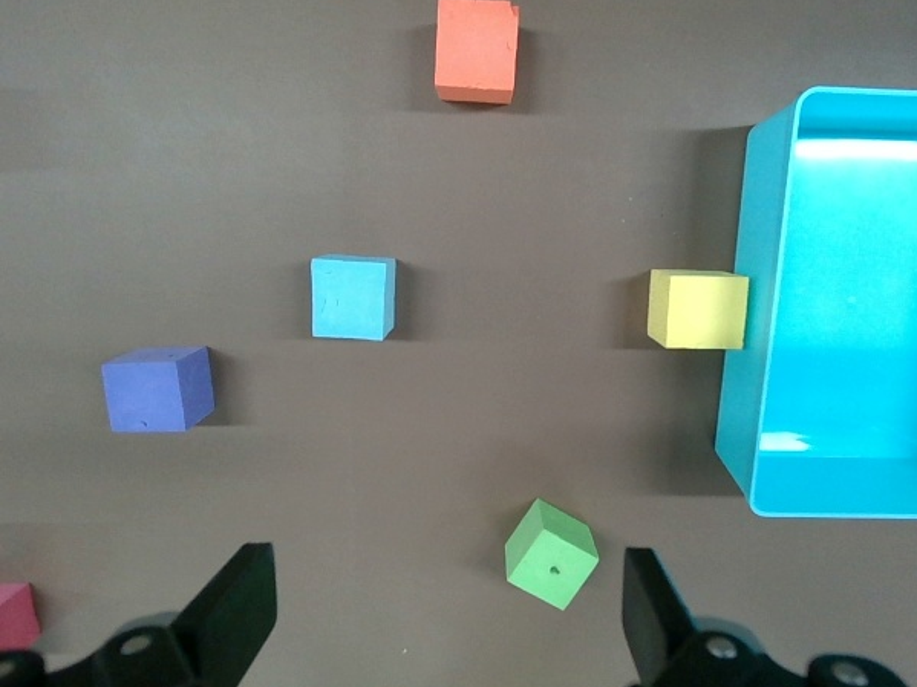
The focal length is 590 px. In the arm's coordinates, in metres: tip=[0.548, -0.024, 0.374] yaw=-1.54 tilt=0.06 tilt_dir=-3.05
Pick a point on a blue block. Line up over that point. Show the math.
Blue block: at (352, 285)
Spot straight below the gripper: (475, 334)
Offset right in the image ≈ -0.096 m
Offset up in the image ≈ 0.052 m
Image right, in the arm's axes = (cos(yaw), sin(yaw)) = (cos(-1.54), sin(-1.54)) = (0.031, -1.000)
Image up, in the arm's axes = (-sin(yaw), cos(yaw)) = (1.000, 0.031)
Move = offset right * image right + offset up * image up = -0.096 * (0.031, -1.000) + 0.052 * (1.000, 0.031) = (0.049, 0.098) m
New position = tip + move = (0.548, -0.024) + (0.049, 0.098) = (0.597, 0.074) m
Distance to move = sqrt(0.049^2 + 0.098^2) = 0.110 m
Lined up before moving (within 0.02 m)? 0.110 >= 0.02, so no
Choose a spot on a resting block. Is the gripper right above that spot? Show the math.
Resting block: at (553, 556)
Spot straight below the gripper: (475, 334)
Offset right in the image ≈ 0.065 m
Offset up in the image ≈ -0.190 m
Image right, in the arm's axes = (cos(yaw), sin(yaw)) = (cos(-1.54), sin(-1.54)) = (0.031, -1.000)
Image up, in the arm's axes = (-sin(yaw), cos(yaw)) = (1.000, 0.031)
Move = offset right * image right + offset up * image up = 0.065 * (0.031, -1.000) + (-0.190) * (1.000, 0.031) = (-0.188, -0.071) m
New position = tip + move = (0.548, -0.024) + (-0.188, -0.071) = (0.360, -0.095) m
Distance to move = sqrt((-0.188)^2 + (-0.071)^2) = 0.201 m
Lined up (within 0.02 m)? 0.201 >= 0.02, so no
